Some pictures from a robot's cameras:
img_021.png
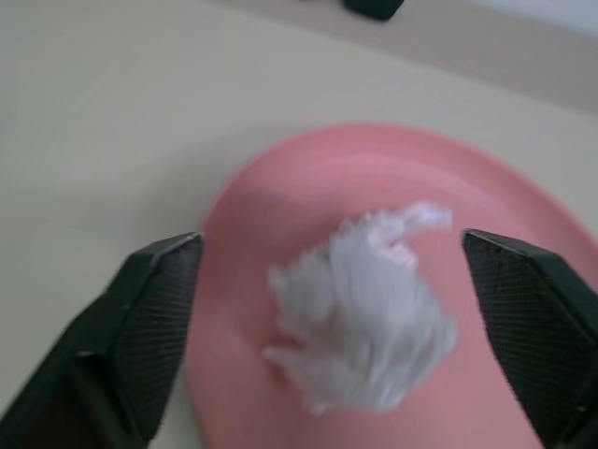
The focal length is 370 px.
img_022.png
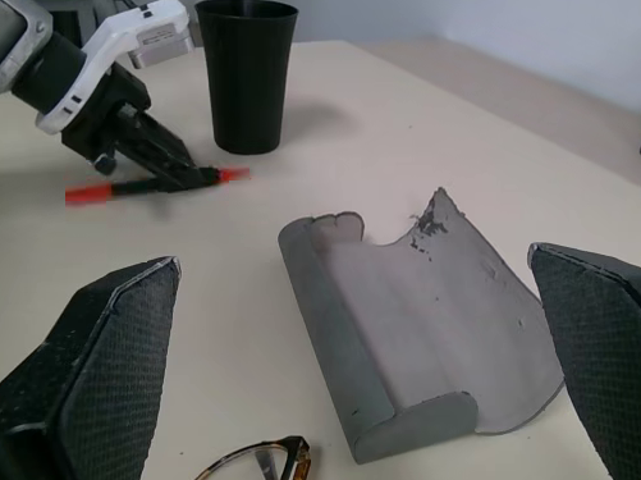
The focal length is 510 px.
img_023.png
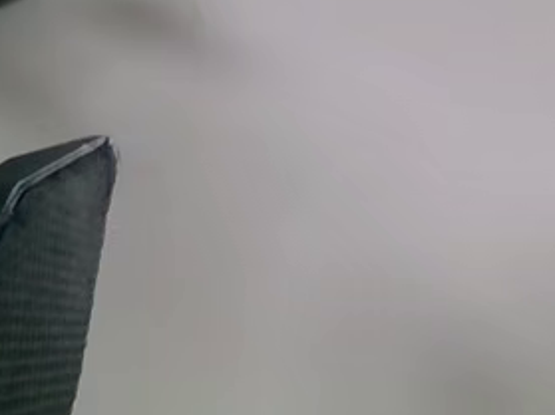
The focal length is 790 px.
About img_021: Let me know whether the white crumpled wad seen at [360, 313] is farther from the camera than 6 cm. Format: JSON {"answer": true}
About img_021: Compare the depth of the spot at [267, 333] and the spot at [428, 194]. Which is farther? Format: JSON {"answer": "spot at [428, 194]"}
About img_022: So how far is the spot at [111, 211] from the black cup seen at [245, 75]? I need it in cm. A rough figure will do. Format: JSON {"answer_cm": 15}
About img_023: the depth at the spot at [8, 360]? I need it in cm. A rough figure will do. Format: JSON {"answer_cm": 7}
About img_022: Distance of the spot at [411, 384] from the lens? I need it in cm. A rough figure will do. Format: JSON {"answer_cm": 25}
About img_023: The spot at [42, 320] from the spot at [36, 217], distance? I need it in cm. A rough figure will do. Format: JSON {"answer_cm": 1}
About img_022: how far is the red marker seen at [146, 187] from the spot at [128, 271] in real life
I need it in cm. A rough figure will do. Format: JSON {"answer_cm": 32}
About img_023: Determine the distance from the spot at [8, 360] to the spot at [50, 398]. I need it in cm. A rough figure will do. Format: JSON {"answer_cm": 1}
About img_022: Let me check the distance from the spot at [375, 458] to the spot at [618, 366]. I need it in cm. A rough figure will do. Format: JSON {"answer_cm": 16}
